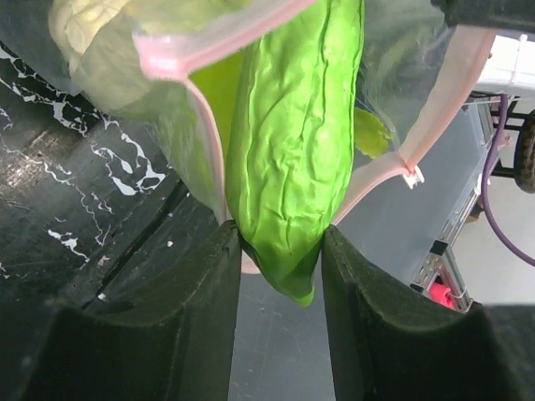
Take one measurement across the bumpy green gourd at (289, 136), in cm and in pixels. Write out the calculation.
Actual span ≈ 3.8 cm
Opposite edges: (232, 132), (352, 142)
Span in the image = sqrt((352 - 232)^2 + (142 - 132)^2) = 120 px
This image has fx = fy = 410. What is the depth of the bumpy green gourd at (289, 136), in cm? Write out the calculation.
Depth = focal length * actual span / span in the image = 410 * 3.8 / 120 = 13.0 cm
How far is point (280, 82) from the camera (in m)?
0.120
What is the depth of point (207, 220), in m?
0.435
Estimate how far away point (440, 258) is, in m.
0.815
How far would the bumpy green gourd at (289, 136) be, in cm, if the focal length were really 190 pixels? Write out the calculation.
Depth = focal length * actual span / span in the image = 190 * 3.8 / 120 = 6.0 cm
